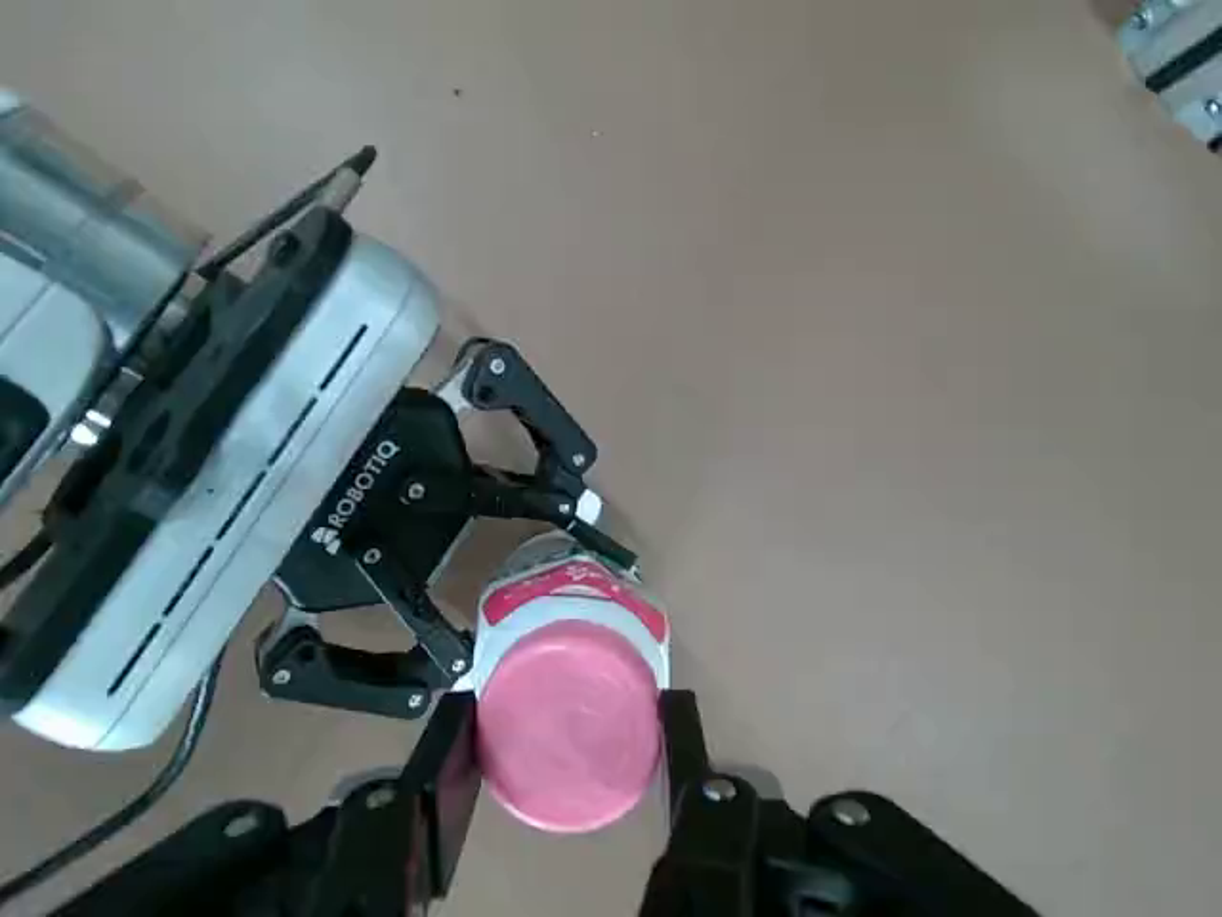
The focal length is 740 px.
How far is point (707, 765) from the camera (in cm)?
11.7
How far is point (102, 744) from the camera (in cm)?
11.7
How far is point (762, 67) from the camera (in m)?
0.356
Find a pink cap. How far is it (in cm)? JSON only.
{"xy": [569, 740], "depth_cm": 14.3}
